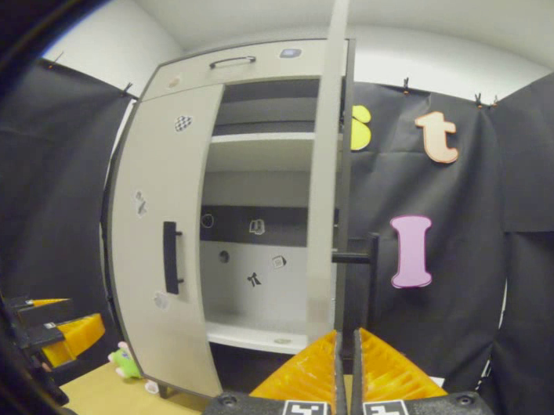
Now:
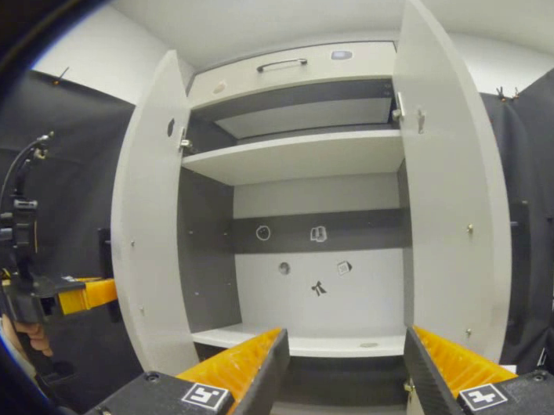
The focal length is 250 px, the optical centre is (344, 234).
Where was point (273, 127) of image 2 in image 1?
[226, 119]
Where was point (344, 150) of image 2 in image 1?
[276, 149]
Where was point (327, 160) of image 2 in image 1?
[264, 157]
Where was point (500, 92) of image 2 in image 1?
[478, 99]
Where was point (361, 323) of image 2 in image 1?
[291, 317]
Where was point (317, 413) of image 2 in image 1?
hidden
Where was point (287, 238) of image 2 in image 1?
[229, 228]
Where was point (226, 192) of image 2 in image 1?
hidden
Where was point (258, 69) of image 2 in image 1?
[211, 65]
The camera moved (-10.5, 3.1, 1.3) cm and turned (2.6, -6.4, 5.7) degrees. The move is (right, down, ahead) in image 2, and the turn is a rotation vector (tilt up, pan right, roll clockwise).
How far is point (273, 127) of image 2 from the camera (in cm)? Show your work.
In image 1: (226, 119)
Lens distortion: too large to triangulate
Estimated depth ≈ 64.8 cm
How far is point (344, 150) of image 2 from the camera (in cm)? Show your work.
In image 1: (276, 149)
Lens distortion: too large to triangulate
Estimated depth ≈ 49.1 cm
